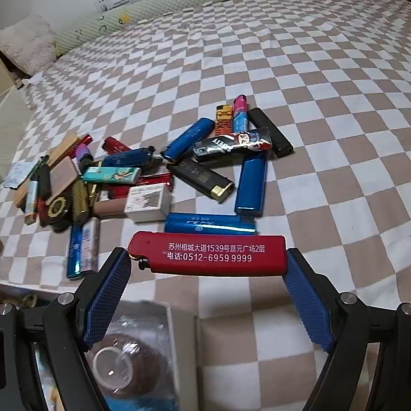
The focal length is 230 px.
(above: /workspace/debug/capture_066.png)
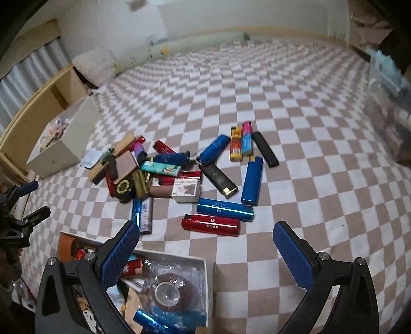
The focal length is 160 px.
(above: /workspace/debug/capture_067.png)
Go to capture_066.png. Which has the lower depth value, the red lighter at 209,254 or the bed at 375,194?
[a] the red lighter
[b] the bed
[a]
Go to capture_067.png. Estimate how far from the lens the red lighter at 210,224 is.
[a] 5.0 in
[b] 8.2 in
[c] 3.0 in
[b]
